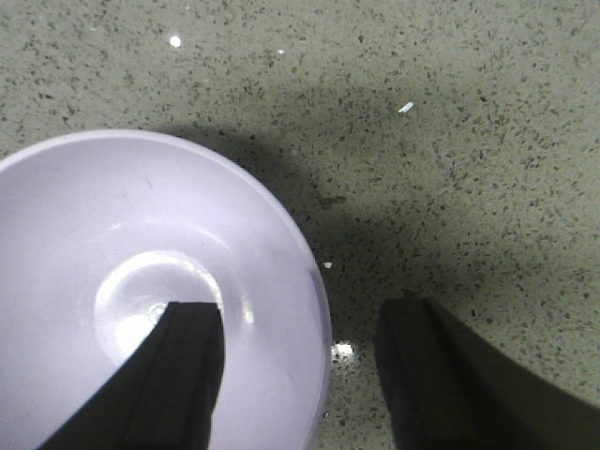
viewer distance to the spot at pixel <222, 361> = 11.2 cm
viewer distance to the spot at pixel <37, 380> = 17.7 cm
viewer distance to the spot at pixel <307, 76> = 21.1 cm
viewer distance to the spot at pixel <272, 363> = 17.7 cm
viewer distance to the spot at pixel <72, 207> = 17.4 cm
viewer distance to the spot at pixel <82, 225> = 18.1 cm
